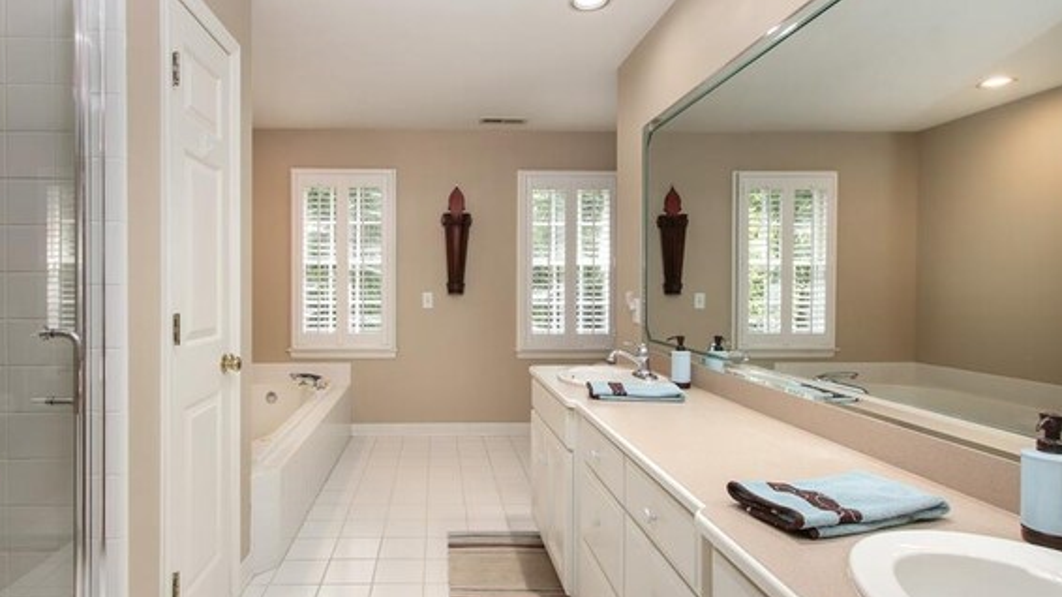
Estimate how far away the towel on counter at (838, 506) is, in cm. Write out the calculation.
Opposite edges: (746, 512), (942, 498)
Actual span ~ 33.1 cm
Span in the image = sqrt((942 - 746)**2 + (512 - 498)**2) = 196 px
Focal length ~ 580 px
Depth = focal length * actual span / span in the image = 580 * 33.1 / 196 = 97.9 cm
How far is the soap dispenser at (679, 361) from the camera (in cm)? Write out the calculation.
Opposite edges: (680, 335), (680, 387)
Actual span ~ 21.6 cm
Span in the image = 387 - 335 = 52 px
Depth = focal length * actual span / span in the image = 580 * 21.6 / 52 = 240.9 cm
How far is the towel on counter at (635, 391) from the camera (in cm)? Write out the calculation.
Opposite edges: (586, 389), (684, 391)
Actual span ~ 35.2 cm
Span in the image = sqrt((684 - 586)**2 + (391 - 389)**2) = 98 px
Depth = focal length * actual span / span in the image = 580 * 35.2 / 98 = 208.3 cm
